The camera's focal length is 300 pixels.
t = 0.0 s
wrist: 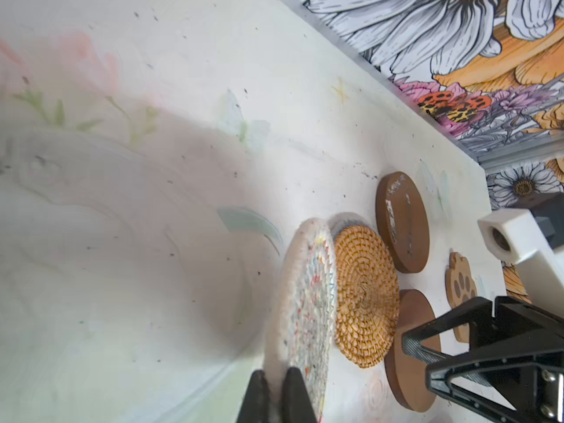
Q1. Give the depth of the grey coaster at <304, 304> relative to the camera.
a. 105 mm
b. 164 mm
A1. a

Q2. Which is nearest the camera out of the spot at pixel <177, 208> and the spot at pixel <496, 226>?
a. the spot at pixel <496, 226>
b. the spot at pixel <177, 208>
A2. b

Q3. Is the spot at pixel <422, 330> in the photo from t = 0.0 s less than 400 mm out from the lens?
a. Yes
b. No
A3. a

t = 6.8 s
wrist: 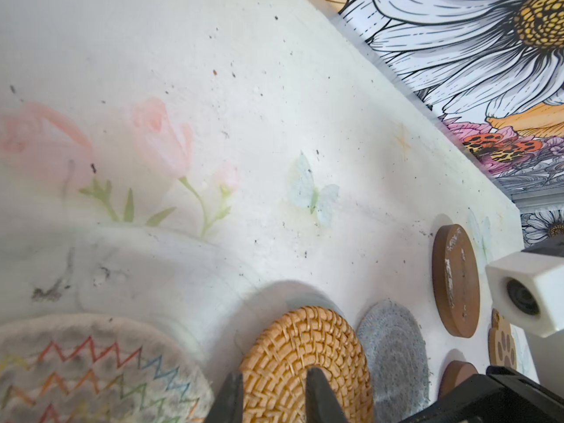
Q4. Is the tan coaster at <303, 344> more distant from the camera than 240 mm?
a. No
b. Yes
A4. a

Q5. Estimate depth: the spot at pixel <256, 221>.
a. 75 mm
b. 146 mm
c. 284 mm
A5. b

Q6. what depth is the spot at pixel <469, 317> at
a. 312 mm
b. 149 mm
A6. a

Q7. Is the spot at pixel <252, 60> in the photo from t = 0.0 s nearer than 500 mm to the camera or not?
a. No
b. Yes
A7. b

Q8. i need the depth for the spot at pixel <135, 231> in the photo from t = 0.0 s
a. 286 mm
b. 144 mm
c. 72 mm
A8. b

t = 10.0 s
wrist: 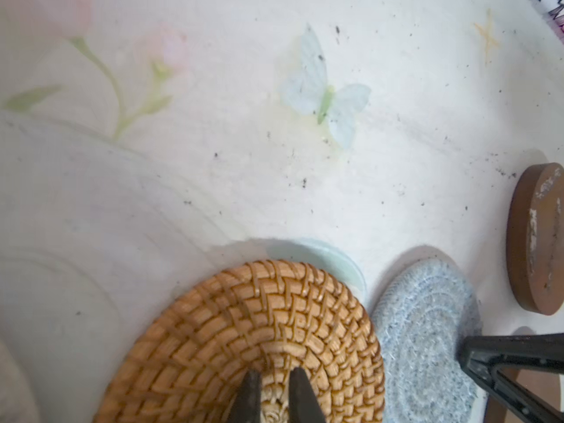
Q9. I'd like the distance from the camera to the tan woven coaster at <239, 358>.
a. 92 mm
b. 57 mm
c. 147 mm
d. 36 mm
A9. a

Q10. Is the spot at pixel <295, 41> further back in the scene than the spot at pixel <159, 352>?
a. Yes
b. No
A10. a

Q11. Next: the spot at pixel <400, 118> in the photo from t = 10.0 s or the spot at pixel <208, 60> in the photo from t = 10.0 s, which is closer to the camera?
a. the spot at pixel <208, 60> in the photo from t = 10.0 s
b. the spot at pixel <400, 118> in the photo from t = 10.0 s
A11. a

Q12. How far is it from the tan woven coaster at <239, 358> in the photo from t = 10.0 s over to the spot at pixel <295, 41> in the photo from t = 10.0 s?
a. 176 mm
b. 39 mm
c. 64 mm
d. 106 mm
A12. d

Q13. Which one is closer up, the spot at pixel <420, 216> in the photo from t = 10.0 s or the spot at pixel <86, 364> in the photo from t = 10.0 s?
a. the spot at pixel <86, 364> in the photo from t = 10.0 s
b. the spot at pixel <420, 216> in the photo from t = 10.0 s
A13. a

